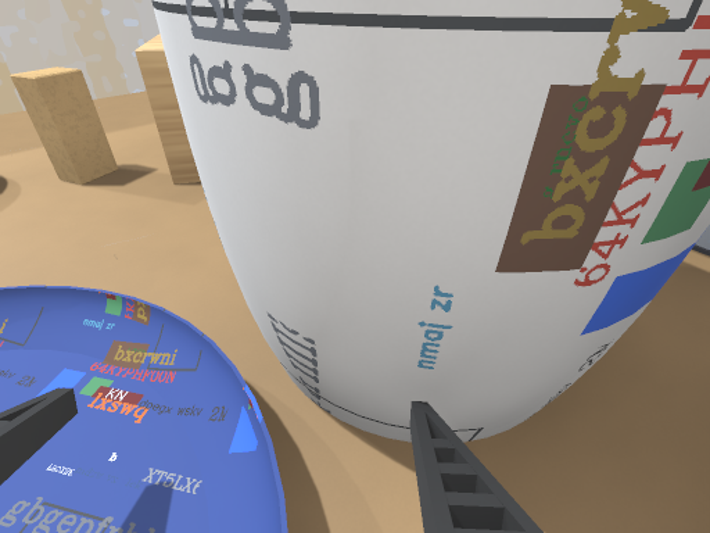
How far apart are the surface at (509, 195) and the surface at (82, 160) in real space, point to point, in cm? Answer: 30 cm
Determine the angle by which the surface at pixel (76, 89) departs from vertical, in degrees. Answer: 0 deg
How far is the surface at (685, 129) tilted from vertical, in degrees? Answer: 1 deg
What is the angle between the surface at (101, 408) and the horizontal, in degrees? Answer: 0 deg
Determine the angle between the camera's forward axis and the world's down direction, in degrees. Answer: 54 deg
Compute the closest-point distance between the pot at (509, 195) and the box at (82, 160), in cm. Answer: 17 cm
